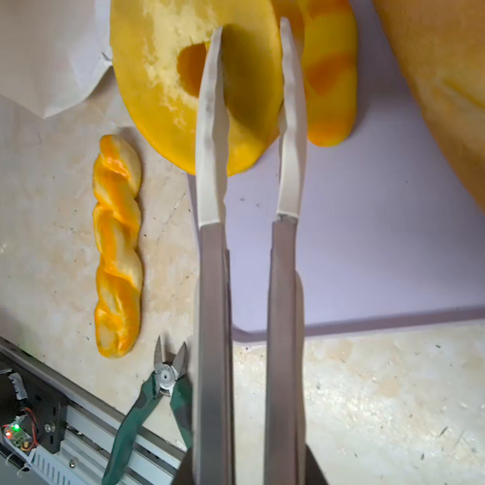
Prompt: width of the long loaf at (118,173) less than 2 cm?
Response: No

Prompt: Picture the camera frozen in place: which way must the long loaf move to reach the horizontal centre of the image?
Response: Right

